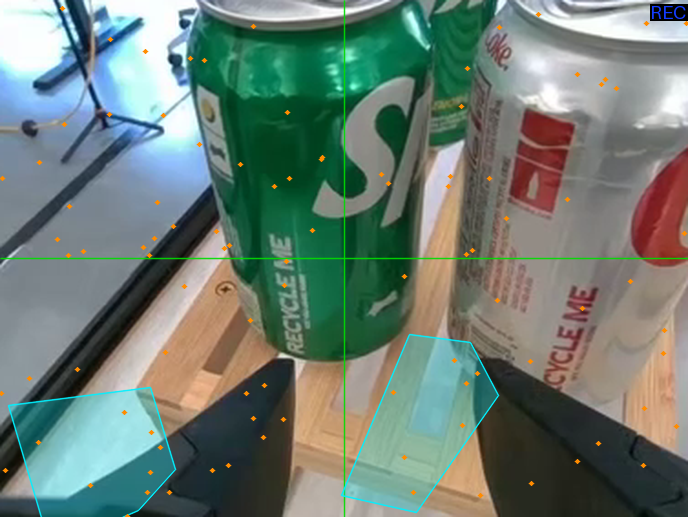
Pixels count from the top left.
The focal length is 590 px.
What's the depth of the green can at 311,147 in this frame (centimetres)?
about 14.3 cm
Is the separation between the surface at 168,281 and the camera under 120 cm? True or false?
true
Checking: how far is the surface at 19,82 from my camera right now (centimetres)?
about 272.0 cm
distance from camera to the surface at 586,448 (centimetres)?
about 7.1 cm
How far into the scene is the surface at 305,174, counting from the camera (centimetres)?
about 14.8 cm
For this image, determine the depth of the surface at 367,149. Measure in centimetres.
about 14.7 cm
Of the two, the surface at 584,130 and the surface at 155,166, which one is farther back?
the surface at 155,166
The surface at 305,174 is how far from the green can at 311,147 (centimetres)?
about 0.8 cm
